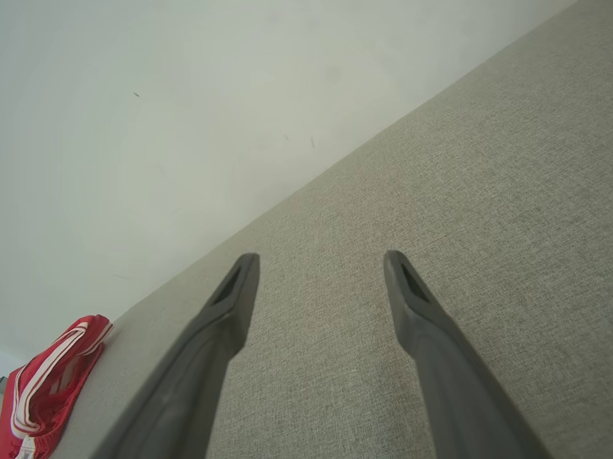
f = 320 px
Question: What's the camera depth reading for point (564, 55)? Round it. Reply in plain English.
Answer: That's 10 in.

Question: Can you measure point (540, 87) to point (354, 364)? Round it. Reply in plain English.
Answer: My estimate is 10 in.

Question: 23 in: is point (186, 306) farther than that from the camera?
Answer: No

Question: What depth does the camera see point (540, 87) at? Round it. Reply in plain English.
Answer: Roughly 9 in from the viewpoint.

Question: Point (553, 224) or point (162, 199), which one's closer? Reply in plain English.
Answer: I'd say point (553, 224).

